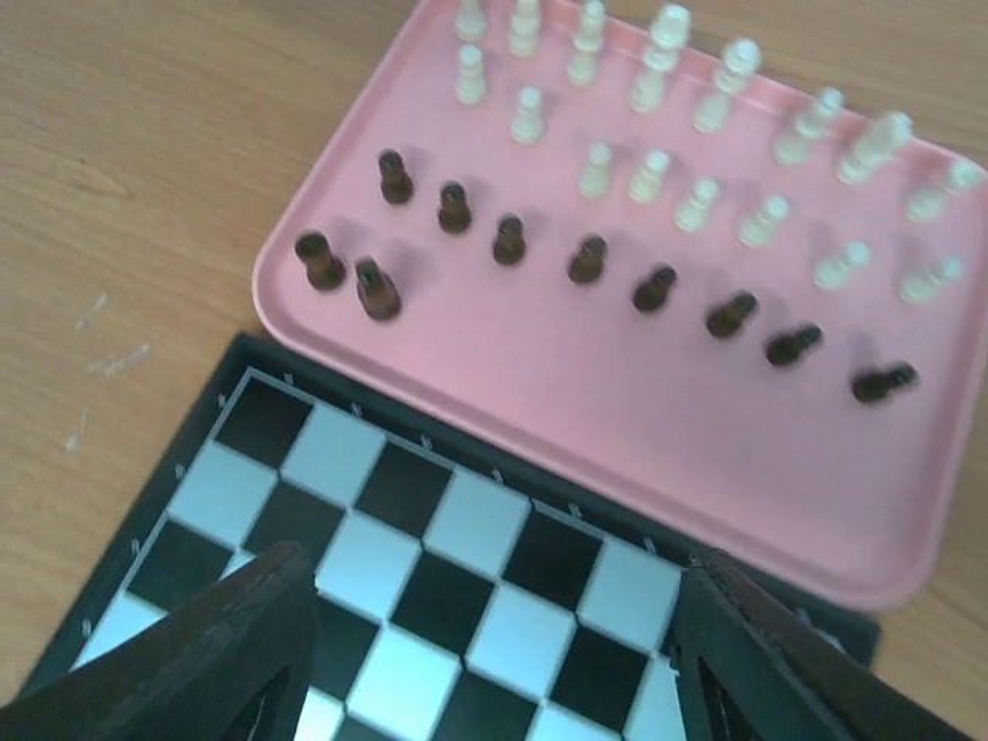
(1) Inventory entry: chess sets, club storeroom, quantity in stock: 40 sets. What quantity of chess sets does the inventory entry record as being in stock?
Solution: 40 sets
(2) Side of the tray @ (649, 417) with respect to the end effector: left or right?
Solution: The answer is right.
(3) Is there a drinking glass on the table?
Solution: No, there is not.
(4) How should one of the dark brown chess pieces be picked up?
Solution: Grasp it gently around its body from above, taking care not to knock over the neighbouring pieces.
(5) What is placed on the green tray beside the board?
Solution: The tray is in fact pink, and it holds light and dark chess pieces.
(6) How far ahead along the tool axis is the tray @ (649, 417) from the TCP? Report lengths in centimetres. Roughly is fine.
Solution: Approximately 16 centimeters.
